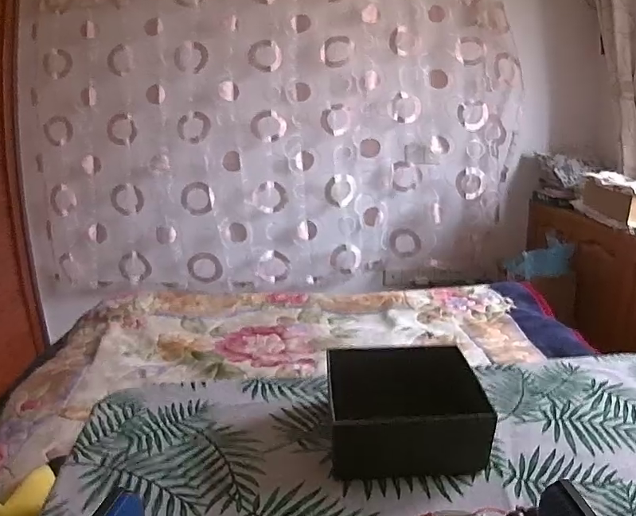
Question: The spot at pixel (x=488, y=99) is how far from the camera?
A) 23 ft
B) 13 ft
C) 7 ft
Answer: C

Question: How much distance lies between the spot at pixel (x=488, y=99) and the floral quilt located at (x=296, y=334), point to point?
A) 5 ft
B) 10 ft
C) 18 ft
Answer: A

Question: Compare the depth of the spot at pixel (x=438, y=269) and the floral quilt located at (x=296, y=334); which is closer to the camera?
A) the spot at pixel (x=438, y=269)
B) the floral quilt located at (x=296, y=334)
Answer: B

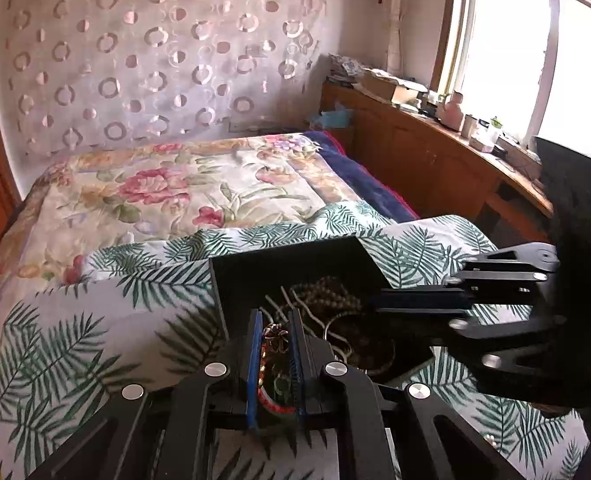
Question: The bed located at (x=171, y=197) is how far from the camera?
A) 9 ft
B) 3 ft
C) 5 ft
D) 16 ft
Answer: B

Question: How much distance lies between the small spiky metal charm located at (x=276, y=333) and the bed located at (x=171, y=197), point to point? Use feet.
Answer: 3 ft.

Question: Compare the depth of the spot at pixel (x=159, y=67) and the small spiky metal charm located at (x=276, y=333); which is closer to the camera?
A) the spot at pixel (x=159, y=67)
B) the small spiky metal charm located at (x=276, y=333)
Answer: B

